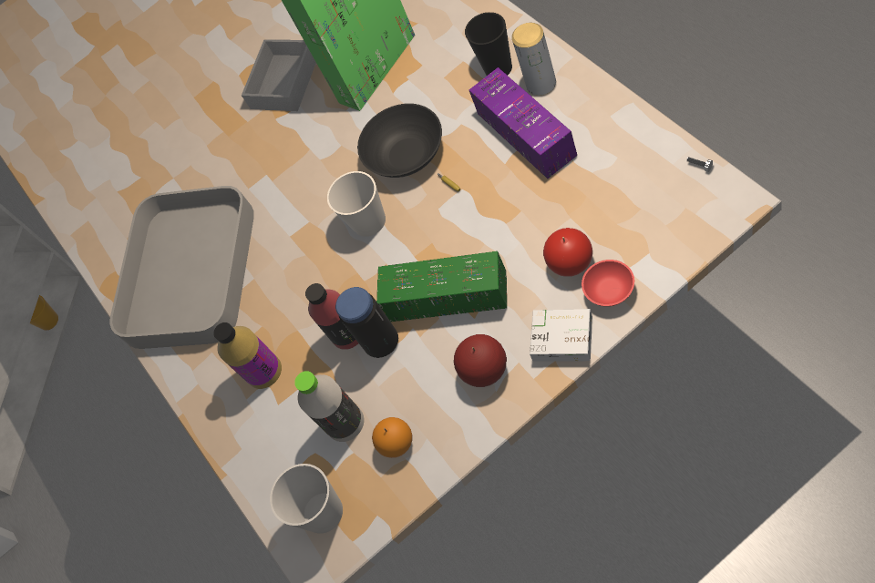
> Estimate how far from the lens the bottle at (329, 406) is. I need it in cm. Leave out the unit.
146
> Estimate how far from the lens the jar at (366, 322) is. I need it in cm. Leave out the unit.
151
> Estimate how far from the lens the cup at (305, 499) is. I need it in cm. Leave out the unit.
152
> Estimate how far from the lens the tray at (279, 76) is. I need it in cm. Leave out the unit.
196
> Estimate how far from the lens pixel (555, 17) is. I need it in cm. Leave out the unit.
277
